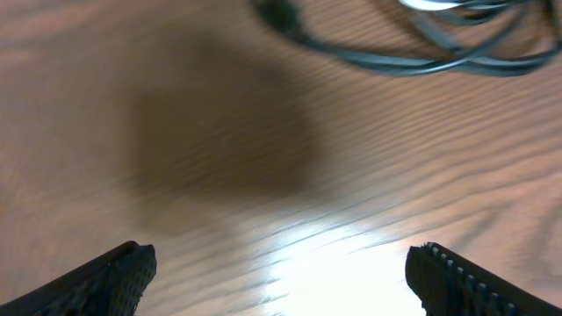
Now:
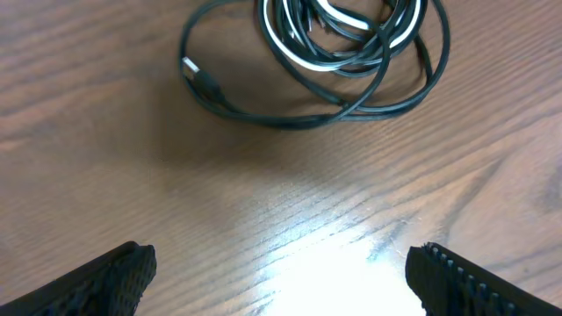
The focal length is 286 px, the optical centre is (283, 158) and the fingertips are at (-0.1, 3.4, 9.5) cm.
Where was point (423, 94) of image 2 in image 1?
[552, 56]
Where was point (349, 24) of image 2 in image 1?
out of view
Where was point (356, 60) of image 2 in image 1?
[473, 2]
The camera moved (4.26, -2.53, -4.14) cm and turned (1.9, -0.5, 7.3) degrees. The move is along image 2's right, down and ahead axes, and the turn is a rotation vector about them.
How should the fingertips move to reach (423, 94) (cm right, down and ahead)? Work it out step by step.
Same point in image 1: (552, 56)
Lens distortion: small
Without the rotation = (552, 56) rotated by (-1.9, 0.5, -7.3) degrees = (539, 33)
Shift in x = 539 - 423 = 116 px
Pixels from centre = 539 - 283 = 256 px
Depth = (focal length * move right - pixels from centre * move ahead) / shift = (286 * 4.26 - 256 * (-4.14)) / 116 = (1218.36 - (-1059.84)) / 116 = 2278.2 / 116 = 19.6 cm
Right of the camera: about 9.8 cm
Down from the camera: about -4.4 cm
From the fingertips = (right, down, depth) - fingertips = (9.8, -4.4, 19.6) - (-0.1, 3.4, 9.5) = (9.9, -7.8, 10.1) cm
Between the fingers? no
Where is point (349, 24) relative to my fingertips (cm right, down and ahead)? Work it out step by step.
Same point in image 1: out of view, so can't triangulate
Depth: about 20.1 cm
Right of the camera = (x - centre x) * depth / focal length = (349 - 283) * 20.1 / 286 = 4.6 cm
Down from the camera = (y - centre y) * depth / focal length = (24 - 158) * 20.1 / 286 = -9.4 cm
From the fingertips = (right, down, depth) - fingertips = (4.6, -9.4, 20.1) - (-0.1, 3.4, 9.5) = (4.7, -12.8, 10.6) cm
Between the fingers? no
